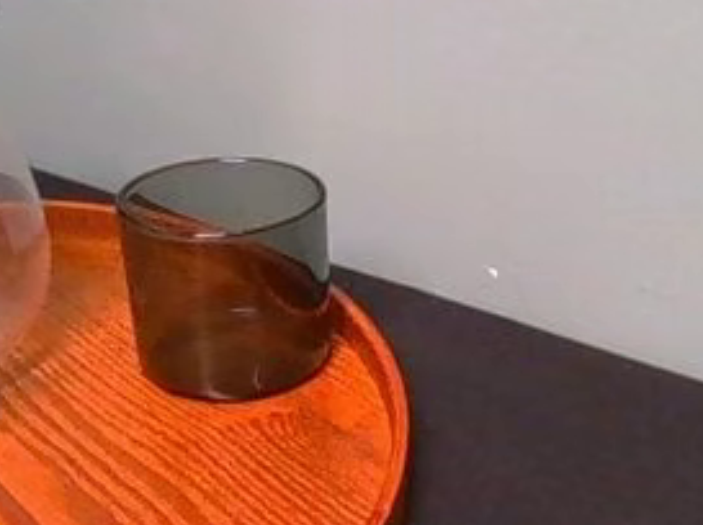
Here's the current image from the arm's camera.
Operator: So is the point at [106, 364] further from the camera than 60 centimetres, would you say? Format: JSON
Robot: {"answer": false}
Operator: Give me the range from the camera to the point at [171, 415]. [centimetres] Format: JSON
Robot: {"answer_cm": 33.0}
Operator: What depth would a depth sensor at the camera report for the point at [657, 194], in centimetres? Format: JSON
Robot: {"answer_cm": 35.0}
